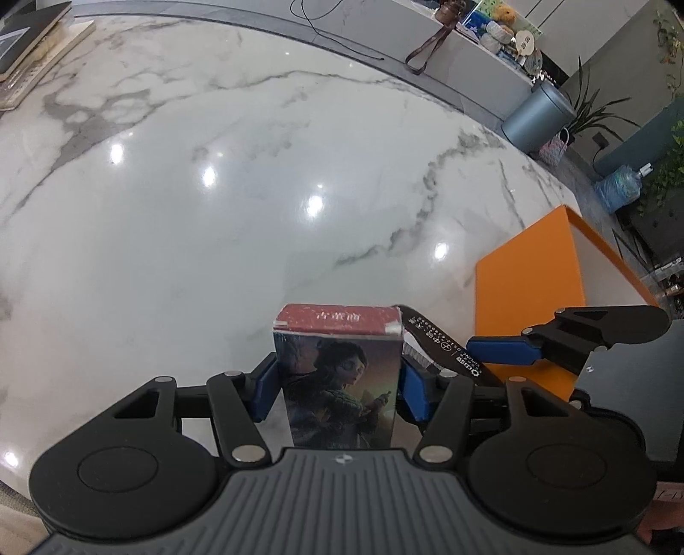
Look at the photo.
the point at 226,211 camera range - 9.0 inches.
the point at 320,179 depth from viewpoint - 10.8 inches.
the point at 567,443 z-depth - 2.1 inches.
range the point at 578,104 to the point at 320,179 - 82.2 inches.
camera range to the point at 148,268 - 7.5 inches.
the point at 413,257 vs the point at 396,80 farther - The point at 396,80.
depth reading for the point at 578,104 - 52.3 inches.
